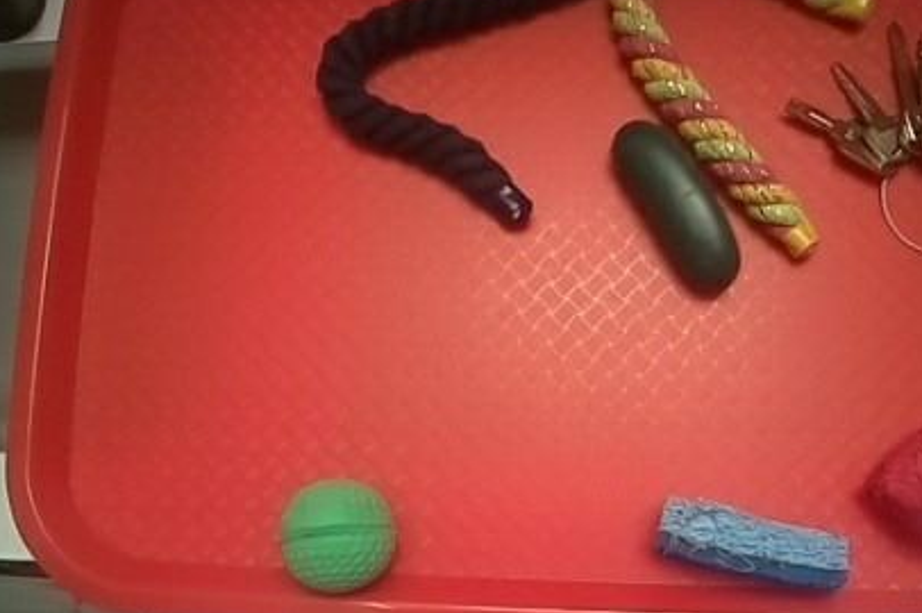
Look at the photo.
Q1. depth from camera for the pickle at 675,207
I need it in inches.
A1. 10.8 inches.

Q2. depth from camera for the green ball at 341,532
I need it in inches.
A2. 9.9 inches.

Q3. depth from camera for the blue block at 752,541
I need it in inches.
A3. 10.1 inches.

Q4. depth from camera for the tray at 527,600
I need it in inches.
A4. 10.5 inches.

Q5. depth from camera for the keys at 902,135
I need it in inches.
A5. 11.3 inches.

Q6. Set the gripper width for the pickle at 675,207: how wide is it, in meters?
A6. 0.026 meters.

